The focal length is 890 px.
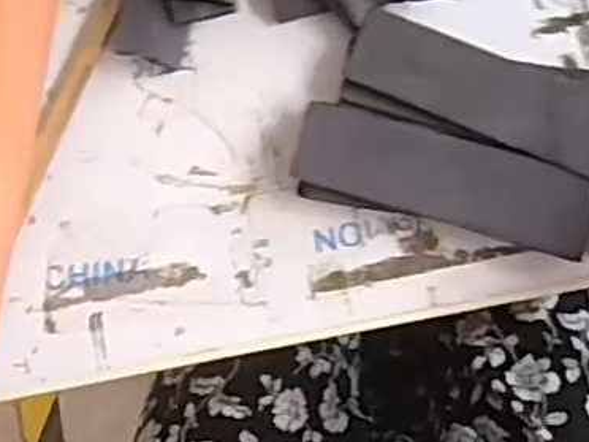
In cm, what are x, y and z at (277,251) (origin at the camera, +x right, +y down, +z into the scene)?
(-0.9, 1.6, 47.3)

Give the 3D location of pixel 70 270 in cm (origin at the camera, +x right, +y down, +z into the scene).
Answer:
(-11.9, 2.6, 47.4)

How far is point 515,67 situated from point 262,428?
0.251 meters

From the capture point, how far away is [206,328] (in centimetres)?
47.1

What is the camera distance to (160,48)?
18.68 inches

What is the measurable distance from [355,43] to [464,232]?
116mm

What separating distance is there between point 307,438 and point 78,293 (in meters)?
0.172

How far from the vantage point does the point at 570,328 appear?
0.551 m

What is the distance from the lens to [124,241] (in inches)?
18.70

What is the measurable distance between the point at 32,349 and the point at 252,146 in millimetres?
157

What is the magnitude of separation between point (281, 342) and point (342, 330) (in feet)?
0.107

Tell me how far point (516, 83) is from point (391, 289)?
0.126m

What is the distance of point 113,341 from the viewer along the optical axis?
0.470 meters

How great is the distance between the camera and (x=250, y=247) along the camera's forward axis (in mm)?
474

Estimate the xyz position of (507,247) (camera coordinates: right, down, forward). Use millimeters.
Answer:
(111, 14, 472)

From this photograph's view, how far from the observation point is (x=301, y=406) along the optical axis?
552 millimetres

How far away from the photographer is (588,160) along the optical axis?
18.15 inches

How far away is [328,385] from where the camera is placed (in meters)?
0.567
